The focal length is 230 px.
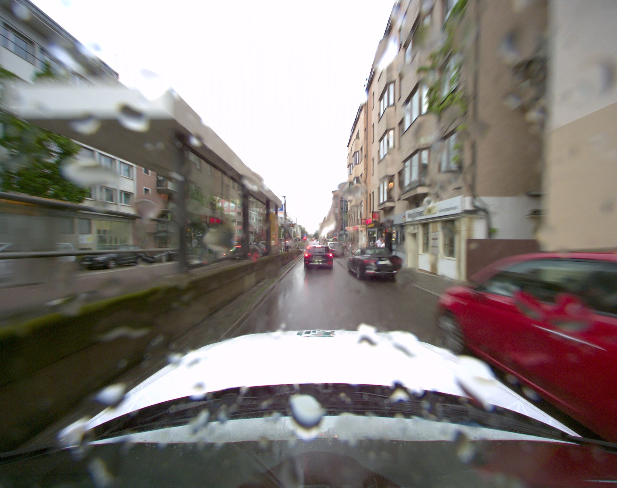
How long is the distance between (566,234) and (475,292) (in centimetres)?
443

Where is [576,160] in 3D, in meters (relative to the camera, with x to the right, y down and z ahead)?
(5.61, -1.71, 4.91)

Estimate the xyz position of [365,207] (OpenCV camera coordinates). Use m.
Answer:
(5.84, -3.80, 25.33)

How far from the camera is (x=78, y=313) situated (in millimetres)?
1942

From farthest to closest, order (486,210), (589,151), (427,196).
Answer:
(427,196), (486,210), (589,151)

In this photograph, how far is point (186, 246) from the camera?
381 cm

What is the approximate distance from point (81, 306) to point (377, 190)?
21.0 m

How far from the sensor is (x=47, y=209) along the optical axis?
1.95 m

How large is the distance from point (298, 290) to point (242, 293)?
1864 mm

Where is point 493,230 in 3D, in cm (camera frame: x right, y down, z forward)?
(671, -46, 858)

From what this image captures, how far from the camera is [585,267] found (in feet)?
5.76

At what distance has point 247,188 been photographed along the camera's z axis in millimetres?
7258

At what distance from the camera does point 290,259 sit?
18.7 metres

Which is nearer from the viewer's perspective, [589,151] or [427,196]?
[589,151]

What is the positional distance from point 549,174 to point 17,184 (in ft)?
82.6

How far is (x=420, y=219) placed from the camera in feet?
39.9

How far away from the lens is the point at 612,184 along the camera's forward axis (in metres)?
4.33

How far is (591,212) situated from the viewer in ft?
15.3

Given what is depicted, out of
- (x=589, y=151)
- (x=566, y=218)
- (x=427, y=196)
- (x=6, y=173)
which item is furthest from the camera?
(x=6, y=173)

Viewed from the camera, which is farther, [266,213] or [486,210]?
[266,213]

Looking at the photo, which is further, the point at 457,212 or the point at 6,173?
the point at 6,173

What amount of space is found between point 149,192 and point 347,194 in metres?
27.1

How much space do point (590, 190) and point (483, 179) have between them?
4185mm
